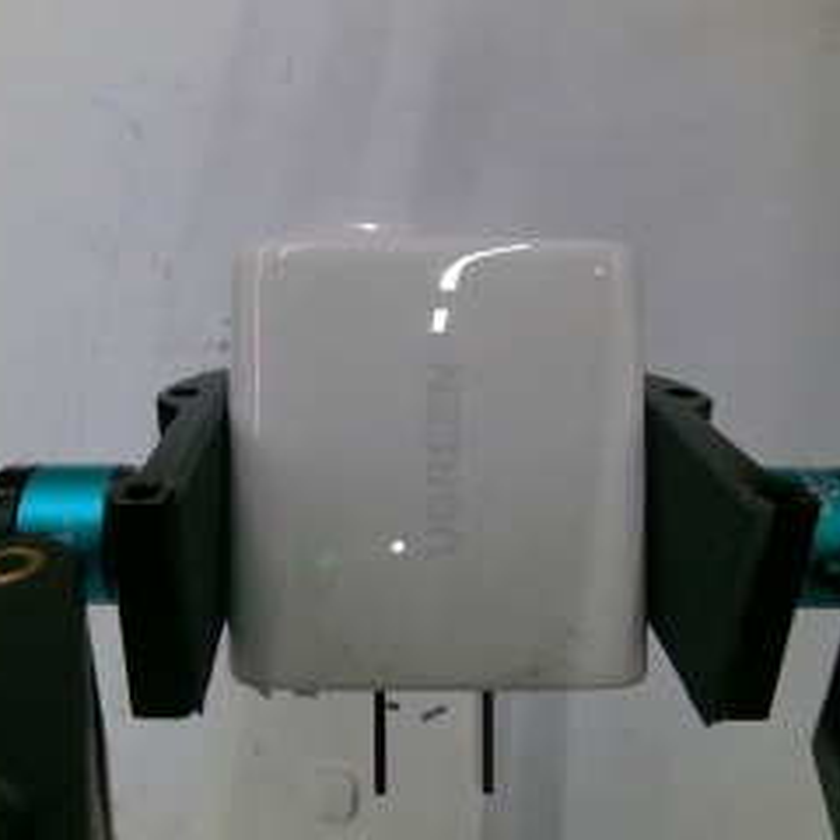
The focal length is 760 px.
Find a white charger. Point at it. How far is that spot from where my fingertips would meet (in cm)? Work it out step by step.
Where the fingertips would meet: at (426, 463), depth ≈ 11.2 cm
White charger: at (435, 400), depth ≈ 9.1 cm
Ahead = object depth - fingertip depth = 9.1 - 11.2 = -2.1 cm
Right of the fingertips ≈ -0.1 cm
Down from the fingertips ≈ -0.9 cm
Total distance = √(ahead² + right² + down²) = √((-2.1)² + (-0.1)² + (-0.9)²) = 2.3 cm
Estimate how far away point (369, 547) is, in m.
0.091
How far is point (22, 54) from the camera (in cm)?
37.1
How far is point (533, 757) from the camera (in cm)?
23.6
